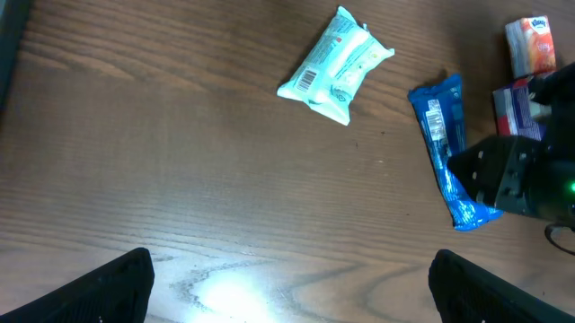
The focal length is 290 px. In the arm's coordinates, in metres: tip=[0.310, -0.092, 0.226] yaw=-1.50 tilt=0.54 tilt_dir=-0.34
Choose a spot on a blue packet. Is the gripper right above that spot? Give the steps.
Blue packet: pixel (436, 100)
Spot straight below the gripper: (239, 198)
Gap right in the picture: about 0.233 m
Gap up in the picture: about 0.121 m
Picture right, in the arm's axes = (cos(yaw), sin(yaw)) = (cos(-1.50), sin(-1.50)) = (0.071, -0.997)
Picture up, in the arm's axes = (-sin(yaw), cos(yaw)) = (0.997, 0.071)
Move = gap right * picture right + gap up * picture up = 0.233 * (0.071, -0.997) + 0.121 * (0.997, 0.071) = (0.137, -0.224) m
Goal = tip + move = (0.310, -0.092) + (0.137, -0.224) = (0.447, -0.316) m
Length of the move = sqrt(0.137^2 + (-0.224)^2) = 0.263 m
Lined up (within 0.02 m)? 0.263 >= 0.02, so no
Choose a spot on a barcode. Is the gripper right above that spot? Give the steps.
Barcode: pixel (306, 80)
Spot straight below the gripper: (239, 198)
Gap right in the picture: about 0.066 m
Gap up in the picture: about 0.129 m
Picture right, in the arm's axes = (cos(yaw), sin(yaw)) = (cos(-1.50), sin(-1.50)) = (0.071, -0.997)
Picture up, in the arm's axes = (-sin(yaw), cos(yaw)) = (0.997, 0.071)
Move = gap right * picture right + gap up * picture up = 0.066 * (0.071, -0.997) + 0.129 * (0.997, 0.071) = (0.133, -0.057) m
Goal = tip + move = (0.310, -0.092) + (0.133, -0.057) = (0.443, -0.149) m
Length of the move = sqrt(0.133^2 + (-0.057)^2) = 0.145 m
Lined up (within 0.02 m)? 0.145 >= 0.02, so no
